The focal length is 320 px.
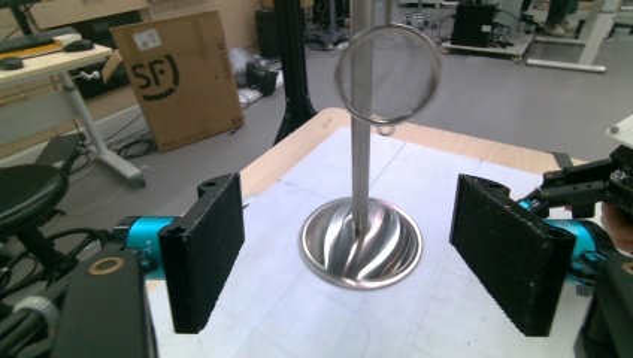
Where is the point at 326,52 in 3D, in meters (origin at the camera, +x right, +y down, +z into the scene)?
(0.108, -1.218, 3.151)

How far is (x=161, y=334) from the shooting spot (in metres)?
0.310

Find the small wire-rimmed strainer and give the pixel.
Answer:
[385, 73]

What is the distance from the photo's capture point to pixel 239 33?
2842 mm

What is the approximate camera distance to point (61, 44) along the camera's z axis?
1.273 metres

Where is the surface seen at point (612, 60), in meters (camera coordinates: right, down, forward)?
(2.324, -0.916, 2.510)

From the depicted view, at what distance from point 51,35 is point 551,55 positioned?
3.336m

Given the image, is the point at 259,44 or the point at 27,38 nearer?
the point at 27,38

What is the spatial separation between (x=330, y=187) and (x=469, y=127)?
1.600m

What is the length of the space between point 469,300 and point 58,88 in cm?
188.4

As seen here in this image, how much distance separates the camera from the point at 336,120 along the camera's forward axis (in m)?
0.684

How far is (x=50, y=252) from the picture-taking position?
96.3 centimetres

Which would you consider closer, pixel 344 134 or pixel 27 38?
pixel 344 134

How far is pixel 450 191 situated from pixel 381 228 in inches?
5.22

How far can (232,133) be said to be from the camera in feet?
6.343

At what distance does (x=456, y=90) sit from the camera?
2215 mm

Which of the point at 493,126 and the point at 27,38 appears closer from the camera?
the point at 27,38

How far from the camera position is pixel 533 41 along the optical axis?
3.022 m
